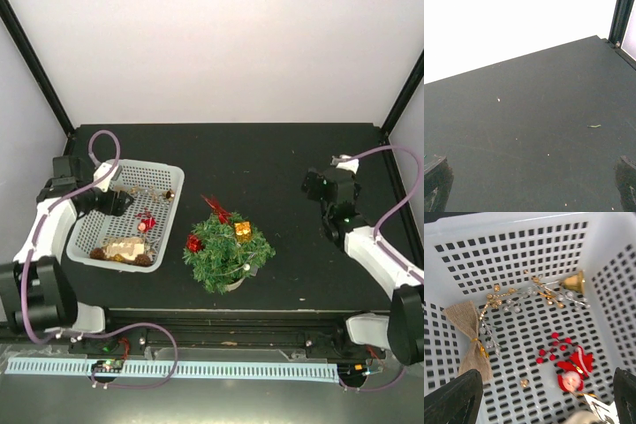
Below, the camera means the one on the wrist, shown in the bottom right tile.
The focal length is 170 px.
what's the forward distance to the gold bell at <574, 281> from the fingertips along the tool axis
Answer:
6.7in
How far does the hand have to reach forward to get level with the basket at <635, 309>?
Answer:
4.6in
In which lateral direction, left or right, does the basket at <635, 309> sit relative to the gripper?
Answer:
Right
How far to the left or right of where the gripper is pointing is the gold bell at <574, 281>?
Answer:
Right 1.4in
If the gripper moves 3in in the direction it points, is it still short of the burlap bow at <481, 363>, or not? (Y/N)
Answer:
Y
